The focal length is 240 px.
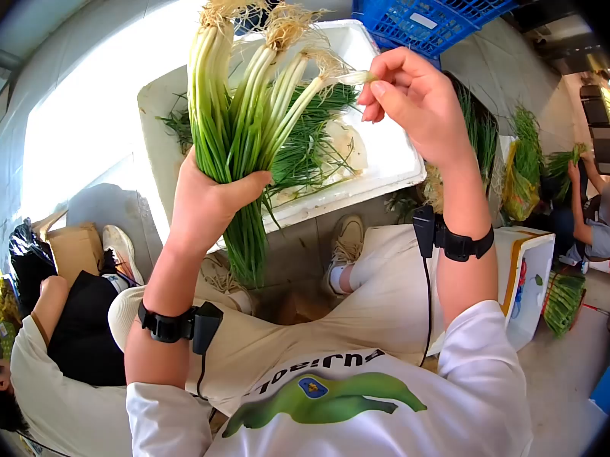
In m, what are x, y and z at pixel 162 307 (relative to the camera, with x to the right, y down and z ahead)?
(-0.155, 0.085, 0.212)

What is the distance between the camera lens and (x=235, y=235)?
0.893 feet

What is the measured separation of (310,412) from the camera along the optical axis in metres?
0.220

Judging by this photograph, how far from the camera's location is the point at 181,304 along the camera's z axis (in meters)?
0.225

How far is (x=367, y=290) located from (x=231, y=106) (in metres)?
0.424

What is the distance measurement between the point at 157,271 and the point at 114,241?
62.2 cm

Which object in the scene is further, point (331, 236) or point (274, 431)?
point (331, 236)

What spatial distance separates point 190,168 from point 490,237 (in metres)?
0.339

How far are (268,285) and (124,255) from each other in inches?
20.53

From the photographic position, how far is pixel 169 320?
0.218 meters

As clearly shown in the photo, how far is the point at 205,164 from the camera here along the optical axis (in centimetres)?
19.4

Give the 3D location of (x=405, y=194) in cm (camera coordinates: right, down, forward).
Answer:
(35.5, -12.1, 77.7)

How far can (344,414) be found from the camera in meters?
0.201

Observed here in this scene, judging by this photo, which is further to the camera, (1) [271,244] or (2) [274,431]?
(1) [271,244]

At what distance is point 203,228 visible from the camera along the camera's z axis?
199 millimetres

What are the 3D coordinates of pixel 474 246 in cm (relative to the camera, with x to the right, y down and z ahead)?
(19.6, 1.9, 22.0)

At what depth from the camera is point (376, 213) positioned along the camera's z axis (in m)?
0.791

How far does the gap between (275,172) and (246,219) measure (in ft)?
1.447

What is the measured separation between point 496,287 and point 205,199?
0.387 metres

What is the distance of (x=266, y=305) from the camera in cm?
71.8

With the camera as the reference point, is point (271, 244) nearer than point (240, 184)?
No
